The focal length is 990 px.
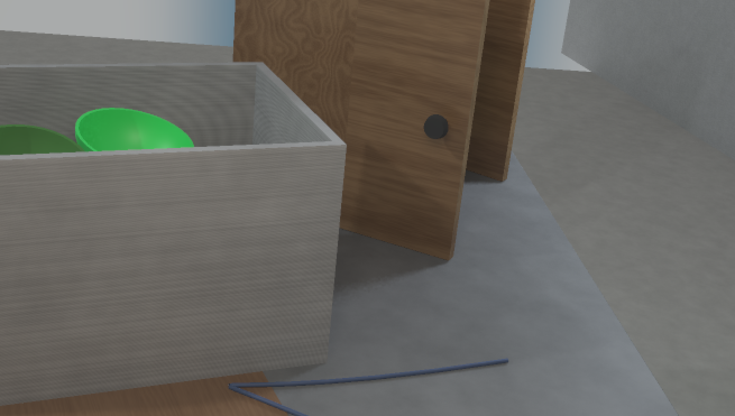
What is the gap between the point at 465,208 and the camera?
1.322 m

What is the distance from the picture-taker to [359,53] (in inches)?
44.44

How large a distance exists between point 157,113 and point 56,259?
11.14 inches

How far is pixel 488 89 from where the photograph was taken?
1390 mm

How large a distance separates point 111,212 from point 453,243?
1.569 feet

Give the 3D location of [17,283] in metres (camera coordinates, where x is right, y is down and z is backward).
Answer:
(-0.280, 0.060, -0.792)

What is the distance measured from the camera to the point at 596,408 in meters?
0.909

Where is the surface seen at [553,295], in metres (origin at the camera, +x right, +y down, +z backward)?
(0.209, 0.098, -1.111)

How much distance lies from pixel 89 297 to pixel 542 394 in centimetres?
41.9

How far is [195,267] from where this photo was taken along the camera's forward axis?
0.846 metres

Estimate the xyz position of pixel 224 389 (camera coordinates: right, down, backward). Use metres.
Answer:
(-0.127, 0.162, -0.882)

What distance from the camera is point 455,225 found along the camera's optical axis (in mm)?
1148

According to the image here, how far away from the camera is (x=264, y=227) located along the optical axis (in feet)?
2.804

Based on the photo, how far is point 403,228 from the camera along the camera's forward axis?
117.6 centimetres

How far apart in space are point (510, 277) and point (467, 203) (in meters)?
0.215

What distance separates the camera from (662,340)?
277.5 centimetres
